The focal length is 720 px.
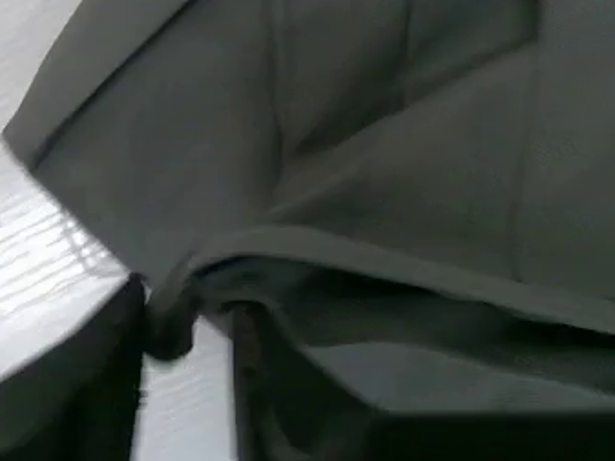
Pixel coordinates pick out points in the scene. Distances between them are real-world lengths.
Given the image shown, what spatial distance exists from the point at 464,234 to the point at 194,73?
0.341 feet

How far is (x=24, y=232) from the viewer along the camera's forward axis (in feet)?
0.773

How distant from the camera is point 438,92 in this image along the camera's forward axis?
24.1 centimetres

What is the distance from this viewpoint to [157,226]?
22.3 centimetres

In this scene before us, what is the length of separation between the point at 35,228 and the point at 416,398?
0.139 m

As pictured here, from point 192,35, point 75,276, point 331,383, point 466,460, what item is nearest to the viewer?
point 466,460

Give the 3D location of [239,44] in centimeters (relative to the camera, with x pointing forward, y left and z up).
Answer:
(22.4, 2.2, 5.9)

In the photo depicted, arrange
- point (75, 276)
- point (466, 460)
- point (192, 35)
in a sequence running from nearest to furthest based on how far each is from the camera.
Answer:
point (466, 460) → point (192, 35) → point (75, 276)

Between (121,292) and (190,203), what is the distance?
0.097m

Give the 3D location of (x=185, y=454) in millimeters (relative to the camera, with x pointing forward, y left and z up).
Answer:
(255, 44, -80)

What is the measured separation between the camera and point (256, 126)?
0.229 meters

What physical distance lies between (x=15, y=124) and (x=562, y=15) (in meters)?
0.178

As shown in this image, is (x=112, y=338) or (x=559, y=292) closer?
(x=112, y=338)

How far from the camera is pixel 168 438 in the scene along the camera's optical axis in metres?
0.253

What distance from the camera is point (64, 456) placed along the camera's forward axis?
0.078 metres

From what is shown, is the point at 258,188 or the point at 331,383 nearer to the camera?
the point at 331,383

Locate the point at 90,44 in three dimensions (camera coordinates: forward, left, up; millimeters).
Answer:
(210, 66, 57)

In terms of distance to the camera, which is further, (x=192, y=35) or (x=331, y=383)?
(x=192, y=35)

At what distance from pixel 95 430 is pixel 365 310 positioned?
14.6 centimetres

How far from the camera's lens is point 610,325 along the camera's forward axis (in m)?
0.242

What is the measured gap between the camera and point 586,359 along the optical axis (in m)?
0.250

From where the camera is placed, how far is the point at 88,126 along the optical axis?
0.214m

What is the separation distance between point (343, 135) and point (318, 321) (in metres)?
0.061
